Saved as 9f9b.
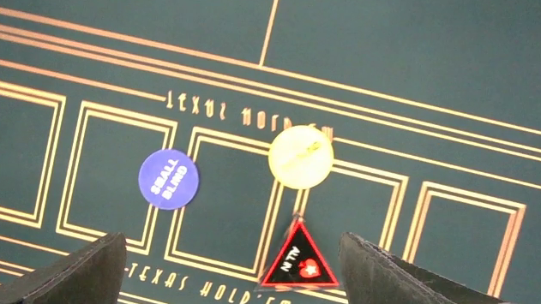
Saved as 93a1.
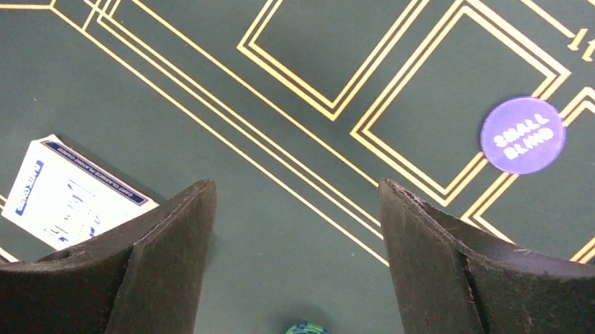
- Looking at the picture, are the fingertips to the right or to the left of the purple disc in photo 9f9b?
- Right.
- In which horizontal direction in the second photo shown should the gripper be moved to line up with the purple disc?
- Right.
